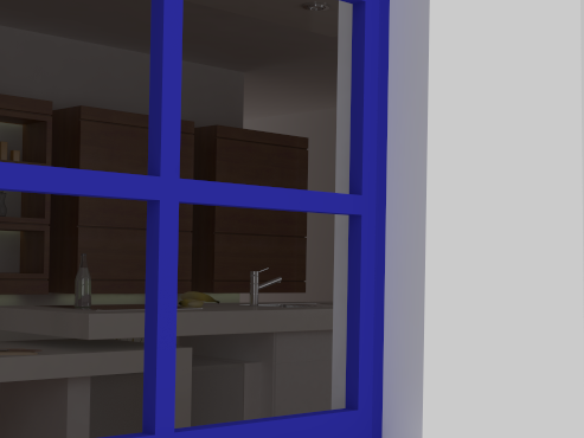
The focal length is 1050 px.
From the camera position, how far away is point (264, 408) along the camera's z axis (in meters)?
4.81

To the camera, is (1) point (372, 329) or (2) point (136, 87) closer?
(1) point (372, 329)

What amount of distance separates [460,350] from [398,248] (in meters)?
0.20

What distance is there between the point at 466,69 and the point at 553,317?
1.60 feet

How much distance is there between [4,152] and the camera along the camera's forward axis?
652 cm

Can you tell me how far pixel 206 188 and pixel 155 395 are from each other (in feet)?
0.94

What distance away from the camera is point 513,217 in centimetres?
178

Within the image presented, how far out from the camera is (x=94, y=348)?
4.33m

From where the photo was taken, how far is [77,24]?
22.1 ft

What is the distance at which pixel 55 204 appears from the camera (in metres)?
6.98

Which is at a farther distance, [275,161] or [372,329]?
[275,161]

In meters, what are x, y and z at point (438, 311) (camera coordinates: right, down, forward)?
(0.23, 0.15, 1.64)

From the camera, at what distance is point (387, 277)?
1675 mm

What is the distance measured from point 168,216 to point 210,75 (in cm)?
669

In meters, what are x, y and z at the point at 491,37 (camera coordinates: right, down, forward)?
(0.33, -0.30, 1.75)

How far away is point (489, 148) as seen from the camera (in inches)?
68.4

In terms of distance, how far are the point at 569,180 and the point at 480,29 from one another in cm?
36

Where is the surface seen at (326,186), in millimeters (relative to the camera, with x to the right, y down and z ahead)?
(326, -306, 9912)

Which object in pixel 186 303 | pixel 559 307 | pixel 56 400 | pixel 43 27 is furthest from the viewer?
pixel 43 27

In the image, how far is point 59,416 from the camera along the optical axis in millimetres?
4194

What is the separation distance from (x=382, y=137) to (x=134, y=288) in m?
5.52

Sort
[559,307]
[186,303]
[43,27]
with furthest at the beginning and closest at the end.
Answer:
[43,27]
[186,303]
[559,307]

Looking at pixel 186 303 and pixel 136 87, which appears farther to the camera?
pixel 136 87
